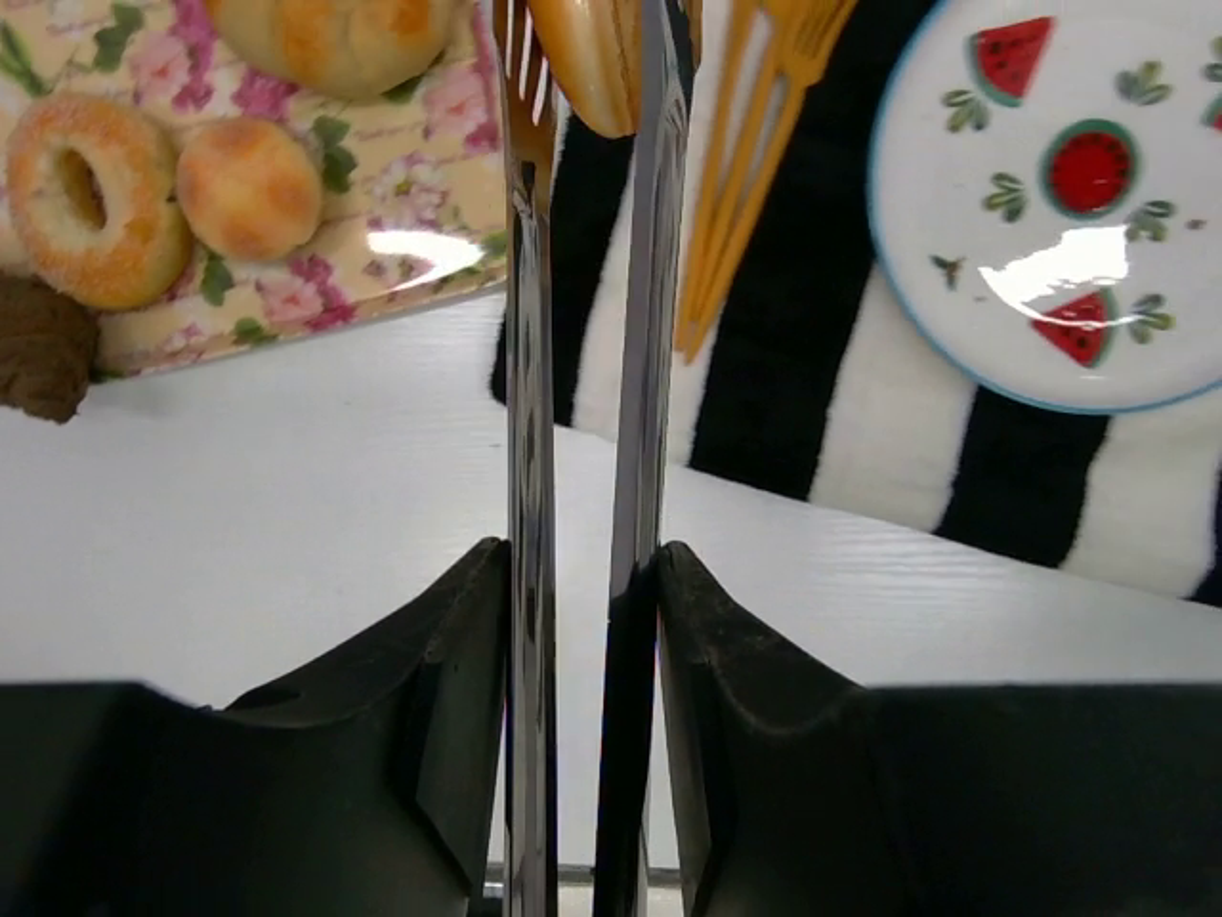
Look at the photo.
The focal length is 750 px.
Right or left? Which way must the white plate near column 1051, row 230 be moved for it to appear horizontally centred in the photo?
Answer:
left
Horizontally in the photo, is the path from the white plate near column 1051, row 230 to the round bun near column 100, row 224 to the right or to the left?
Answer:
left
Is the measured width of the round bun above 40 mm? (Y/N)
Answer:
Y
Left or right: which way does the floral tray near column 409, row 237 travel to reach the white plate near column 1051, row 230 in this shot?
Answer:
right
